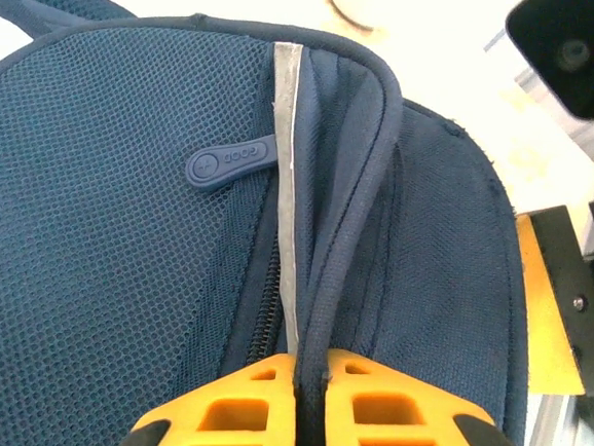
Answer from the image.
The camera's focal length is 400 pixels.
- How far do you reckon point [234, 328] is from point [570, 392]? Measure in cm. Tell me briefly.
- I'd say 10.7 cm.
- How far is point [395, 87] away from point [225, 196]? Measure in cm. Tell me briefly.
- roughly 6.0 cm
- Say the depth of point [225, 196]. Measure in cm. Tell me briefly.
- I'd estimate 12.6 cm.
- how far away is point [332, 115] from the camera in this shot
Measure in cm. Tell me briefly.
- The depth is 11.3 cm.
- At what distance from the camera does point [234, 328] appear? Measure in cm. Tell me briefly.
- Close to 11.4 cm.
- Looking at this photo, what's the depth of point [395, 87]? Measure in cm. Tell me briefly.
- Maybe 9.7 cm.
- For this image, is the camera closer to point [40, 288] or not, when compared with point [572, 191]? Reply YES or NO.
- YES
